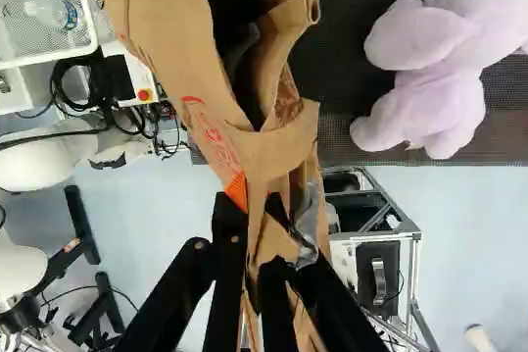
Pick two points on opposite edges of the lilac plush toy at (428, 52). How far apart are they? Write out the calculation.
Physical span: about 18.7 cm
Edge pixels: (382, 16), (483, 95)
Apparent span = sqrt((483 - 382)^2 + (95 - 16)^2) = 128 px
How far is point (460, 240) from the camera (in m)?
1.157
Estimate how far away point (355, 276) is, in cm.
71.2
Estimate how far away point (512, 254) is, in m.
1.128
